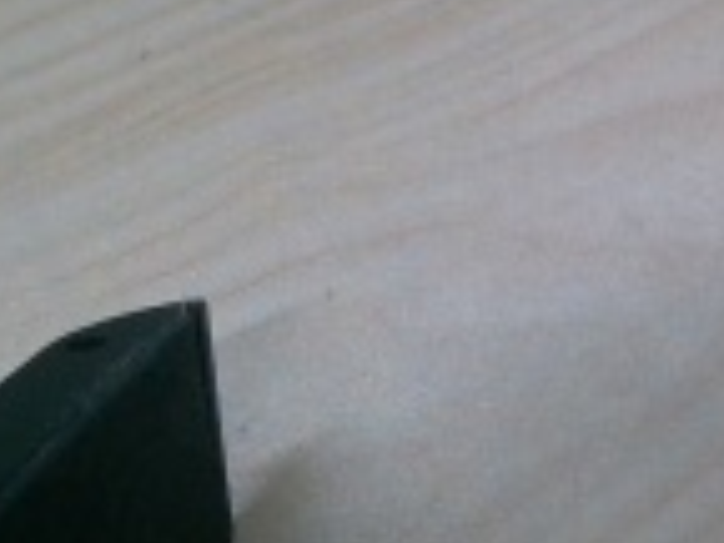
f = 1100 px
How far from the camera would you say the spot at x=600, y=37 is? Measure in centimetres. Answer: 12.5 centimetres
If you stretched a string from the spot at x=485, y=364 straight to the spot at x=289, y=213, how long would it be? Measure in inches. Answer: 1.1 inches
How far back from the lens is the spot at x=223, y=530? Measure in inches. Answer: 4.1 inches
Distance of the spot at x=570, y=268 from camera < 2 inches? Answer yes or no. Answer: No
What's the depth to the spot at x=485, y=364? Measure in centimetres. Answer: 10.9 centimetres
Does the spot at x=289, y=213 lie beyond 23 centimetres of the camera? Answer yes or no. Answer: No
